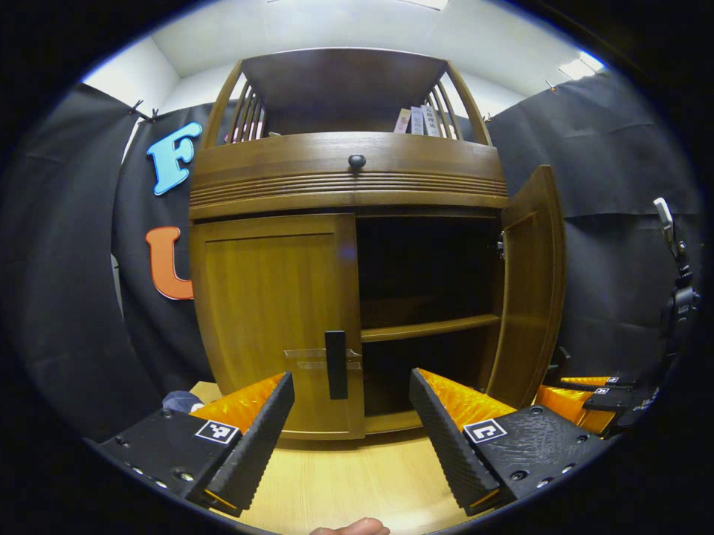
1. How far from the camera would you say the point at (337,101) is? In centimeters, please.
56.9 centimeters
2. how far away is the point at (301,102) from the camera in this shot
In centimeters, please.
56.8 centimeters
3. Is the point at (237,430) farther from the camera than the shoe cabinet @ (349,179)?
No
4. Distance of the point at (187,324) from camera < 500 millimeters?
No
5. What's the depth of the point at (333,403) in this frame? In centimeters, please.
33.5 centimeters
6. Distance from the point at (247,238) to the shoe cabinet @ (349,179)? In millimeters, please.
164 millimeters
